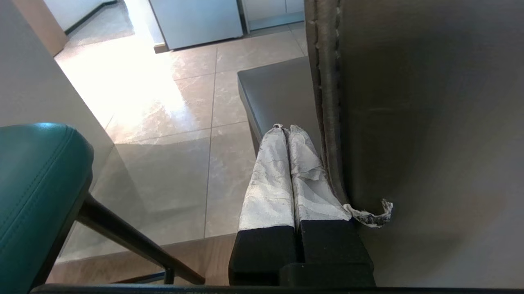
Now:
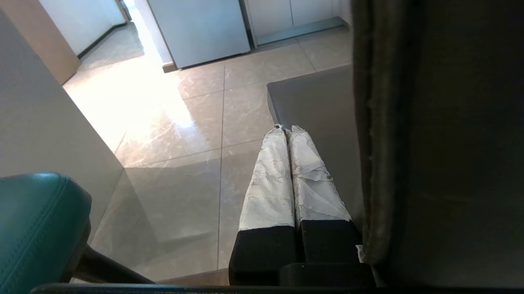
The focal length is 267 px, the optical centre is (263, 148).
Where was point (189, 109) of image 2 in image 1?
[180, 90]
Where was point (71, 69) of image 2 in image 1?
[59, 45]
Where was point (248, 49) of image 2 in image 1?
[240, 33]
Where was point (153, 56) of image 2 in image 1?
[144, 36]
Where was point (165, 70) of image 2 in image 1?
[156, 50]
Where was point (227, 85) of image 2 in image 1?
[219, 68]
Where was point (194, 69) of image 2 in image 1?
[186, 51]
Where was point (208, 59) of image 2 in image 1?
[201, 42]
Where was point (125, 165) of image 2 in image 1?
[115, 142]
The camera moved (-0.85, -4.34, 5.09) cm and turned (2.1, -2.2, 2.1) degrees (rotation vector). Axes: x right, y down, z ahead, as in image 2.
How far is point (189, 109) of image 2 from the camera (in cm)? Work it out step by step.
Match in image 1: (180, 90)
Lens distortion: small
Corrected for the turn = (180, 90) rotated by (-2.1, 2.2, -2.1) degrees = (190, 104)
Disparity in y = 104 - 109 = -5 px, too small to triangulate
Estimated depth ≈ 166.6 cm
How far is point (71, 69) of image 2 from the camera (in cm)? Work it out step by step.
Match in image 1: (59, 45)
Lens distortion: small
Corrected for the turn = (59, 45) rotated by (-2.1, 2.2, -2.1) degrees = (74, 66)
Disparity in x = 74 - 71 = 3 px, too small to triangulate
Estimated depth ≈ 282.2 cm
